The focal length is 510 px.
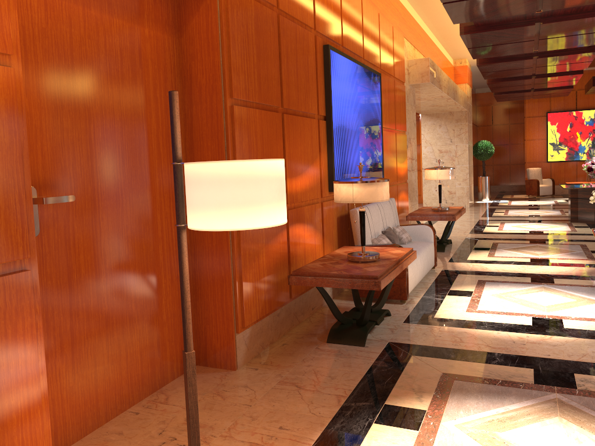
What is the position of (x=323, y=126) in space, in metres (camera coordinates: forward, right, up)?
(5.07, 0.26, 0.75)

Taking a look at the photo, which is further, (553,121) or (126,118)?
(553,121)

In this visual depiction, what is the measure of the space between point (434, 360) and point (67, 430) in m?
2.36

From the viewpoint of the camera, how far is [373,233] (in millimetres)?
5546

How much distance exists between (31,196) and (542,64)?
10.9 m

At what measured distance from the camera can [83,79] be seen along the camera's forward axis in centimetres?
280

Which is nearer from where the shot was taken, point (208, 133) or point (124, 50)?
point (124, 50)

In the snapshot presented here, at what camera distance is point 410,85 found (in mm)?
9087

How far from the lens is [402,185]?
27.0 ft

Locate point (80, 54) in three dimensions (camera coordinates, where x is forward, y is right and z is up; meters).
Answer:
(2.78, -1.17, 0.80)

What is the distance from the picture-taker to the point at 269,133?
4001 millimetres

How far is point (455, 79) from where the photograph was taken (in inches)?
571

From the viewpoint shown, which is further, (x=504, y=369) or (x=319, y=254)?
(x=319, y=254)

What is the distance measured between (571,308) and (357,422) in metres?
2.89

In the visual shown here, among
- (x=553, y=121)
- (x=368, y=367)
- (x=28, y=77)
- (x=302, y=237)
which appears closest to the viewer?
(x=28, y=77)

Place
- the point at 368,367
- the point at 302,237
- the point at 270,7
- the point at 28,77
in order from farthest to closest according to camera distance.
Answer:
1. the point at 302,237
2. the point at 270,7
3. the point at 368,367
4. the point at 28,77

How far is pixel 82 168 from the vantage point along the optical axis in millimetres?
2782

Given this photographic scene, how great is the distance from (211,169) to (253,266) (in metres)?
2.40

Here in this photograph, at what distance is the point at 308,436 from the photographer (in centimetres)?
268

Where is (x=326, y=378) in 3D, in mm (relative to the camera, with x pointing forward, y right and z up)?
(3395, 190, -1164)

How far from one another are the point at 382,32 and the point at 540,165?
13225 mm

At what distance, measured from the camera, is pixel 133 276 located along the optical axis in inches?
124

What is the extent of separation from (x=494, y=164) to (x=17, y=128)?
2084cm
